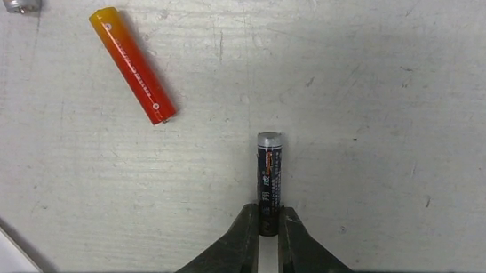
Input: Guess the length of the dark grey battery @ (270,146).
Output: 44 mm.
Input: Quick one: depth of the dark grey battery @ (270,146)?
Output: 135 mm.
